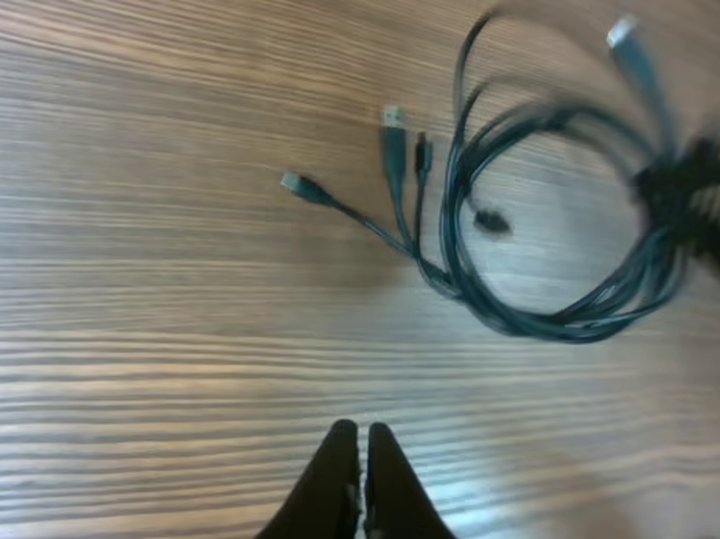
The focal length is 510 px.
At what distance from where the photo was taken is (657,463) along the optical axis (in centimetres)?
43.5

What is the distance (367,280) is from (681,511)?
1.337 feet

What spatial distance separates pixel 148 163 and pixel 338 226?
0.10m

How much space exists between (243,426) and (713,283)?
417 mm

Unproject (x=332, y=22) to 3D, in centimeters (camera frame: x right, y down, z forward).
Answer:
(-1.5, -12.9, 26.2)

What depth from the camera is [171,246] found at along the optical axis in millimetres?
241

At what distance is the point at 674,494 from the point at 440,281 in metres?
0.34

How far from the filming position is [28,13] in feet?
0.68

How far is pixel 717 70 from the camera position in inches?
15.96

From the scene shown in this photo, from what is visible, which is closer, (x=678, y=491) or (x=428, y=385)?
(x=428, y=385)

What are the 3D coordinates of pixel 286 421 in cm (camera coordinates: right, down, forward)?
(-4.0, 8.4, 27.9)

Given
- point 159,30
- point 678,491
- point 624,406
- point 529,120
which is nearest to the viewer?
point 159,30

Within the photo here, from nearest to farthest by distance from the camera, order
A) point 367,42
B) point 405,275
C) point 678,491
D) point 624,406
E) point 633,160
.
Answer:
1. point 367,42
2. point 405,275
3. point 633,160
4. point 624,406
5. point 678,491

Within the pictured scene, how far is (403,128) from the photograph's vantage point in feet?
0.94

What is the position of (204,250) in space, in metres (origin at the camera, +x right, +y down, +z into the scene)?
(-0.076, -0.009, 0.249)

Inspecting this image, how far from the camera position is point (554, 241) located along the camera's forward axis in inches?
13.75

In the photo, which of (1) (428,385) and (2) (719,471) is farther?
(2) (719,471)

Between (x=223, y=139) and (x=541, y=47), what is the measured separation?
21.6 centimetres

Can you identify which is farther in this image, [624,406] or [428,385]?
[624,406]

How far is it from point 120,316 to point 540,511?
32.9 centimetres

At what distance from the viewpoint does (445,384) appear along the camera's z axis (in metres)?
0.32

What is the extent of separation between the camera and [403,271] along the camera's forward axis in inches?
11.77

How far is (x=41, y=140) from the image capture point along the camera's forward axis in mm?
214
